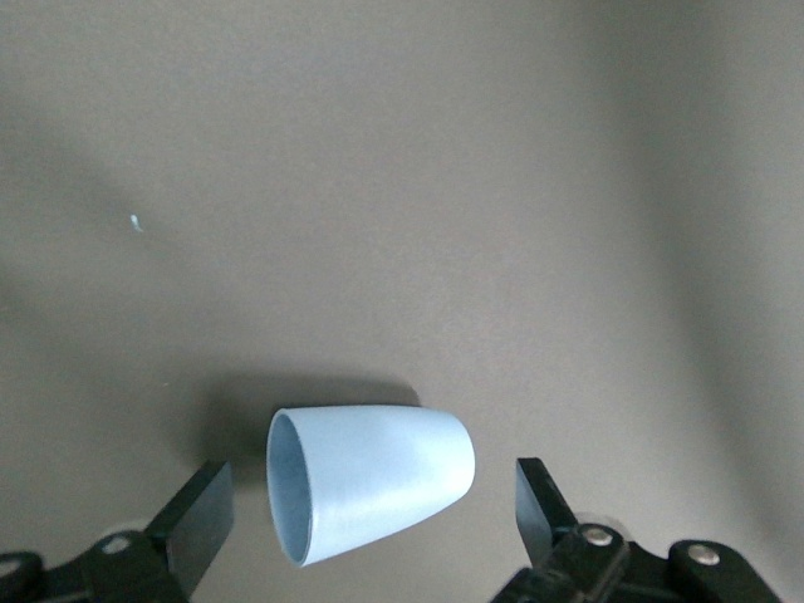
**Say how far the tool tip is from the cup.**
Something like 8.1cm.

